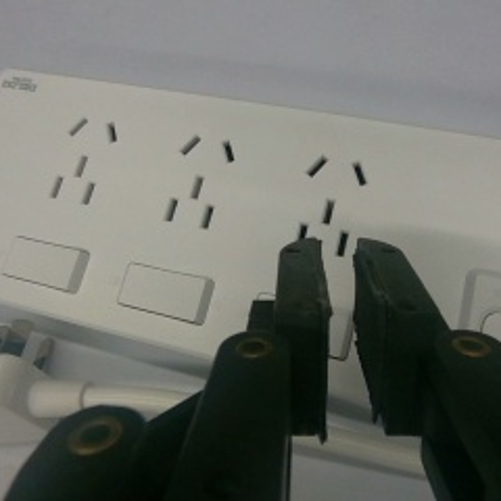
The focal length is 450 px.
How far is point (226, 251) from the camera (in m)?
0.141
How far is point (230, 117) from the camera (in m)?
0.153
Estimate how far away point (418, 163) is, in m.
0.139
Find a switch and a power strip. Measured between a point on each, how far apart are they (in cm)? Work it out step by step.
Switch: at (44, 264), depth ≈ 14.8 cm
Power strip: at (134, 195), depth ≈ 15.0 cm
Difference in the image plane ≈ 3.7 cm
Depth difference = 15.0 − 14.8 = 0.2 cm
Straight-line distance = √(difference in the image plane² + depth difference²) = √(3.7² + 0.2²) = 3.7 cm
